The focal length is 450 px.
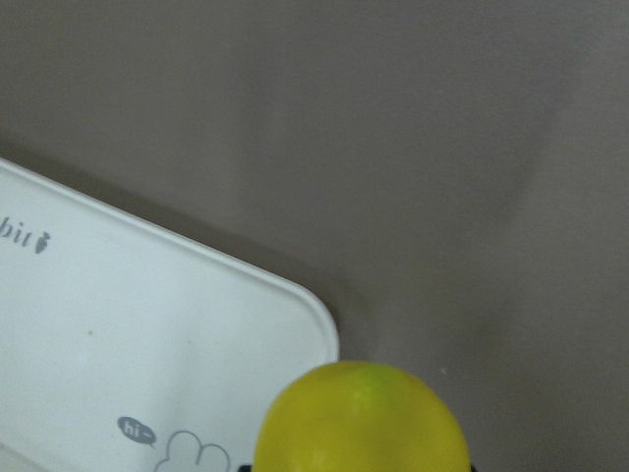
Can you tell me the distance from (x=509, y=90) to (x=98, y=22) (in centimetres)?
21.3

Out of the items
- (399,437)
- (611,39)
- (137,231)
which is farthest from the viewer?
(137,231)

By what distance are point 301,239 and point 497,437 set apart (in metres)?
0.143

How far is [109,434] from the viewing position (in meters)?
0.298

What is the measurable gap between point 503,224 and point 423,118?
0.204ft

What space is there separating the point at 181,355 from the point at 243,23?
18.8 centimetres

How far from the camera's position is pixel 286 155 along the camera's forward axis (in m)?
0.233

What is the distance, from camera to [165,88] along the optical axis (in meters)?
0.242

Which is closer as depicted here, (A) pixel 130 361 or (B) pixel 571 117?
(B) pixel 571 117

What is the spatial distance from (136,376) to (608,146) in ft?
0.928

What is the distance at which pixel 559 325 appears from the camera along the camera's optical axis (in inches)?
8.44

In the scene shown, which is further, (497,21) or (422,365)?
(422,365)

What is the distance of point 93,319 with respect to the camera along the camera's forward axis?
0.927ft

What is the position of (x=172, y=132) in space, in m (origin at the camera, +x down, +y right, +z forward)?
(-0.055, -0.078, 0.246)

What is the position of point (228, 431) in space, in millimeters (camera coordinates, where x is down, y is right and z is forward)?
(118, -52, 272)

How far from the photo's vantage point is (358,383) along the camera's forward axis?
13.3 cm

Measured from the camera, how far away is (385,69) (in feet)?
0.694

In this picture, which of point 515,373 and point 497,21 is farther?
point 515,373

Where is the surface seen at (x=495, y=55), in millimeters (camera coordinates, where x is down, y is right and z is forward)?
(-78, 79, 198)

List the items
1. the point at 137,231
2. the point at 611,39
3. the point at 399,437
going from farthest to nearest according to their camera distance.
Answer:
the point at 137,231 > the point at 611,39 > the point at 399,437

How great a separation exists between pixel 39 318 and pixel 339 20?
0.847 ft

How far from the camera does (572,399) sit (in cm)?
21.9

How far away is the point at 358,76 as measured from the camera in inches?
8.48
